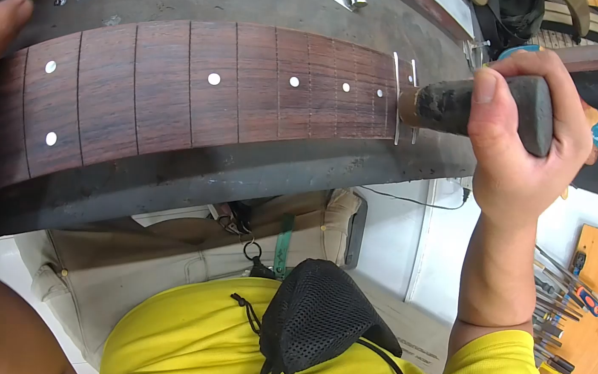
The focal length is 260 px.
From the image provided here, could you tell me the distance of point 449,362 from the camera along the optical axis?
0.737 feet

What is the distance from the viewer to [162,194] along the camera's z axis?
0.411 feet

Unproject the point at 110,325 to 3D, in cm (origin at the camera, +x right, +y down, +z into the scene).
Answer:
(-25.3, 17.9, 24.6)

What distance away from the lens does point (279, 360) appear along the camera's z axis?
0.567 ft

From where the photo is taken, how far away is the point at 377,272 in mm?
944

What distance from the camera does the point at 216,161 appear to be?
13.9cm

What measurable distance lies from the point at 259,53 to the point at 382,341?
309 mm

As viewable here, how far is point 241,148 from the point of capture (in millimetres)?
145

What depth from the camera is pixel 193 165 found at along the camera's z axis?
132 mm

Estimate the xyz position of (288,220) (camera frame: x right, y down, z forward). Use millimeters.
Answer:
(-17, 53, 415)

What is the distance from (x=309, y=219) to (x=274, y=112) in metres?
0.334

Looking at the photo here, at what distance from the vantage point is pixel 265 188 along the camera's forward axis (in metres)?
0.162

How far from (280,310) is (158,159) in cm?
16.6

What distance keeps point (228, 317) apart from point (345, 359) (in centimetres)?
12.8

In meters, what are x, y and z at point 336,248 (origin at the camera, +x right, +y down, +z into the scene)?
(0.069, 0.114, 0.472)

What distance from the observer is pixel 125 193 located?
11.3 centimetres
